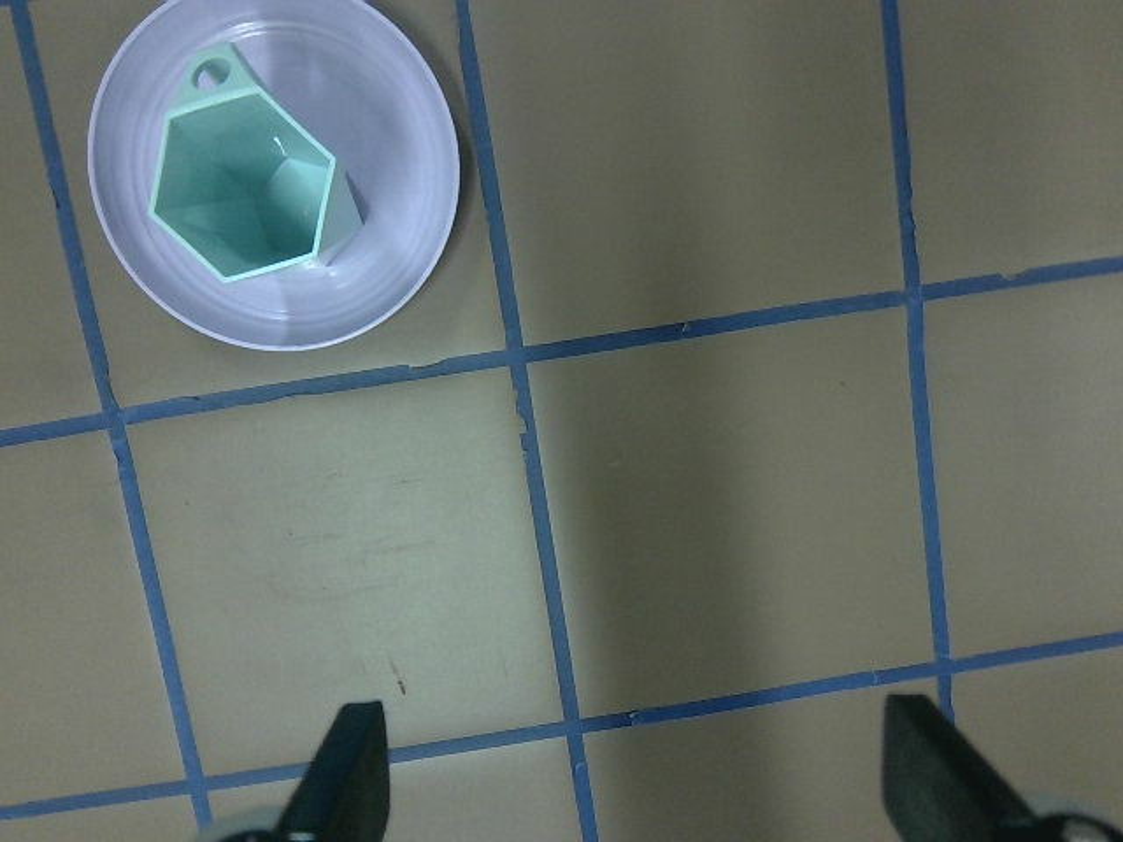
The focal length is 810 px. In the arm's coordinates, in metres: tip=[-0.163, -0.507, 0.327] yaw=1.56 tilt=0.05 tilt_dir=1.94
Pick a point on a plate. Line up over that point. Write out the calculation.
Plate: pixel (386, 246)
Where the gripper would land: (565, 465)
Error right in the image ≈ -0.100 m
Error up in the image ≈ 0.133 m
Image right, in the arm's axes = (cos(yaw), sin(yaw)) = (cos(1.56), sin(1.56)) = (0.011, 1.000)
Image up, in the arm's axes = (-sin(yaw), cos(yaw)) = (-1.000, 0.011)
Move = error right × image right + error up × image up = -0.100 × (0.011, 1.000) + 0.133 × (-1.000, 0.011) = (-0.134, -0.099) m
Goal = tip + move = (-0.163, -0.507) + (-0.134, -0.099) = (-0.297, -0.606) m
Length of the move = √((-0.134)² + (-0.099)²) = 0.167 m
Lined up before the move (within 0.02 m)? 0.167 ≥ 0.02, so no
